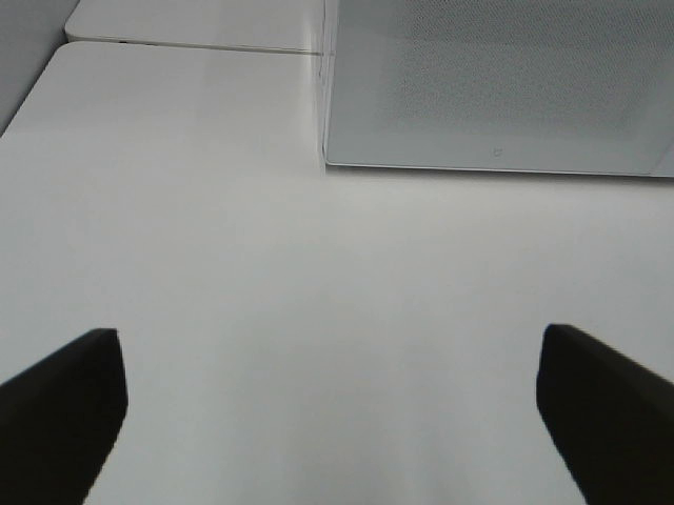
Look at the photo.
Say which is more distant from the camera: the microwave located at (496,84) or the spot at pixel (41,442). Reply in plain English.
Between the microwave located at (496,84) and the spot at pixel (41,442), the object deeper in the scene is the microwave located at (496,84).

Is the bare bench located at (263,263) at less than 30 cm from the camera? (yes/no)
no

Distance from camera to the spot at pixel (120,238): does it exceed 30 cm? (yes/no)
yes

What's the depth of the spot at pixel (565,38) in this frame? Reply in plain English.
The depth of the spot at pixel (565,38) is 40.5 cm.

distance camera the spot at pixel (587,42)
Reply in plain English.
The estimated depth of the spot at pixel (587,42) from the camera is 40.8 cm.

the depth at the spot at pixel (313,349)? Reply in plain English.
In this image, the depth of the spot at pixel (313,349) is roughly 38.7 cm.

